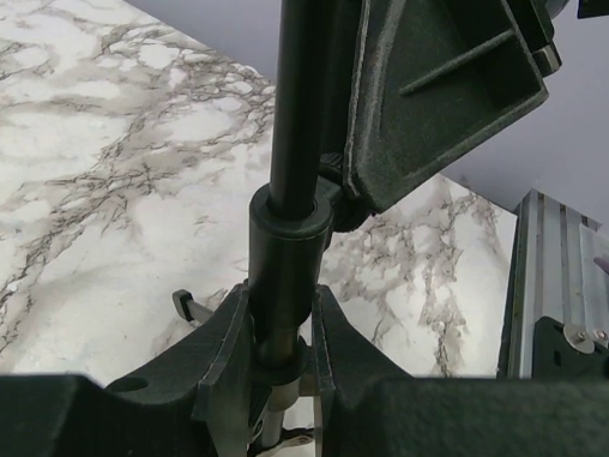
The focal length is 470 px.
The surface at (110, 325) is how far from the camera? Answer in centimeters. 28.5
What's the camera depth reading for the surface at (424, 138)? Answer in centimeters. 13.4
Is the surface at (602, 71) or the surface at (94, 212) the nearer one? surface at (94, 212)
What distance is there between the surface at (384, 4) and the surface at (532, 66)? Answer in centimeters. 5.3
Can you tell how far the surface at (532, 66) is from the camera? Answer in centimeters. 14.6
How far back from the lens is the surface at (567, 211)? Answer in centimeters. 56.8
